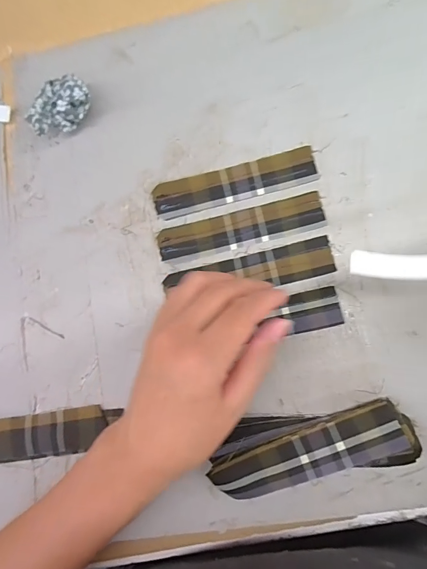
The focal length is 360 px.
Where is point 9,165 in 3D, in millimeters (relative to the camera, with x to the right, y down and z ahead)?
(-191, -112, 336)

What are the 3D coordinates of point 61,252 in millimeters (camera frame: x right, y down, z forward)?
(-135, -28, 319)

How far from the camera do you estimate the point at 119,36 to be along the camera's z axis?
0.336 meters

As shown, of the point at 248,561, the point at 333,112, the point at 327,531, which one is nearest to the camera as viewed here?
the point at 248,561

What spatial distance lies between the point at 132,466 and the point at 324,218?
0.758ft

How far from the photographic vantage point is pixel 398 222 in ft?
0.963

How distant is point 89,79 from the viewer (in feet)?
1.093

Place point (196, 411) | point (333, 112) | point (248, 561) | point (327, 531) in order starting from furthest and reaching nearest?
point (333, 112) → point (327, 531) → point (248, 561) → point (196, 411)

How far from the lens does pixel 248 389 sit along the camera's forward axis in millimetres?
208

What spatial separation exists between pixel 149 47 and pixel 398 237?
282mm

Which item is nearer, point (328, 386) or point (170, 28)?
point (328, 386)

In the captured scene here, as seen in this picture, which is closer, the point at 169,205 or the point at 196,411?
the point at 196,411

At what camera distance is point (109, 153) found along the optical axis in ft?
1.069

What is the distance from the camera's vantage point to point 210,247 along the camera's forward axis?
0.309 metres

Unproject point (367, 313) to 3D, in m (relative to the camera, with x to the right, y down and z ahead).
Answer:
(0.123, 0.023, 0.288)

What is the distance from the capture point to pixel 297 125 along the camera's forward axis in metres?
0.313

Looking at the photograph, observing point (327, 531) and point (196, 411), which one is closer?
point (196, 411)

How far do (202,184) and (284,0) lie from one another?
0.189m

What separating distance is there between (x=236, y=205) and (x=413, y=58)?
0.642 feet

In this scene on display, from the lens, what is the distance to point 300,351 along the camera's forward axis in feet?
0.952

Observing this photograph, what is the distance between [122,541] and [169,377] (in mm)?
173

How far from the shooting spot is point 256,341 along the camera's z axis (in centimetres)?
21.1

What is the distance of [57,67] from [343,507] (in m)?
0.454
